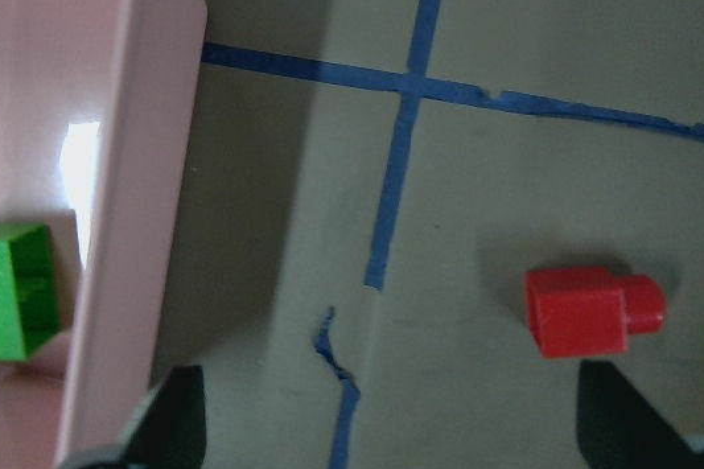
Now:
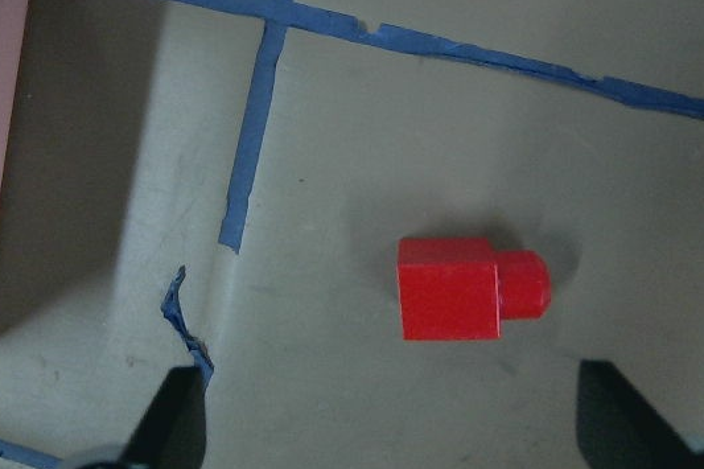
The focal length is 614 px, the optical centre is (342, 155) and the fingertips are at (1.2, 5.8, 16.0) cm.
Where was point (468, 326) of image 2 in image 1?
[599, 343]
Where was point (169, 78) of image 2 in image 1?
[318, 147]
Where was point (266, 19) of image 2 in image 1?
[402, 92]
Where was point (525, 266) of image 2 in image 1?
[642, 289]
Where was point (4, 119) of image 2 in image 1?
[177, 192]
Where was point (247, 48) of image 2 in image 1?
[386, 117]
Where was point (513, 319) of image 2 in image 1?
[633, 334]
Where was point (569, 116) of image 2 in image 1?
[667, 159]
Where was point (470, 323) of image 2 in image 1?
[601, 340]
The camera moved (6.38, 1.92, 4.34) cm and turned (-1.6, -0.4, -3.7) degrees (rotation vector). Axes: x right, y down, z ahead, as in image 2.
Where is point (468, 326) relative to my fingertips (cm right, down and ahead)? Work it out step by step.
Match in image 1: (599, 343)
Lens distortion: small
Corrected for the turn = (599, 343) rotated by (1.6, 0.4, 3.7) degrees = (590, 341)
Disparity in x = 590 - 468 = 122 px
Pixels from centre = 590 - 342 = 248 px
Depth = (focal length * move right - pixels from centre * move ahead) / disparity = (614 * 6.38 - 248 * 4.34) / 122 = (3917.32 - 1076.32) / 122 = 2841 / 122 = 23.3 cm
Right of the camera = (x - centre x) * depth / focal length = (468 - 342) * 23.3 / 614 = 4.8 cm
Down from the camera = (y - centre y) * depth / focal length = (326 - 155) * 23.3 / 614 = 6.5 cm
Offset = (right, down, depth) - fingertips = (4.8, 6.5, 23.3) - (1.2, 5.8, 16.0) = (3.6, 0.7, 7.3) cm
Would the fingertips close on that exact spot? no
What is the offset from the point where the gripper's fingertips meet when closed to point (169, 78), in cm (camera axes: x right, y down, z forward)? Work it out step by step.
Match in image 1: (318, 147)
Lens distortion: small
Corrected for the turn = (318, 147) rotated by (1.6, 0.4, 3.7) degrees = (323, 128)
Disparity in x = 323 - 169 = 154 px
Pixels from centre = 323 - 342 = -19 px
Depth = (focal length * move right - pixels from centre * move ahead) / disparity = (614 * 6.38 - (-19) * 4.34) / 154 = (3917.32 - (-82.46)) / 154 = 3999.78 / 154 = 26.0 cm
Right of the camera = (x - centre x) * depth / focal length = (169 - 342) * 26.0 / 614 = -7.3 cm
Down from the camera = (y - centre y) * depth / focal length = (78 - 155) * 26.0 / 614 = -3.3 cm
Offset = (right, down, depth) - fingertips = (-7.3, -3.3, 26.0) - (1.2, 5.8, 16.0) = (-8.5, -9.1, 10.0) cm
Would the fingertips close on that exact spot? no
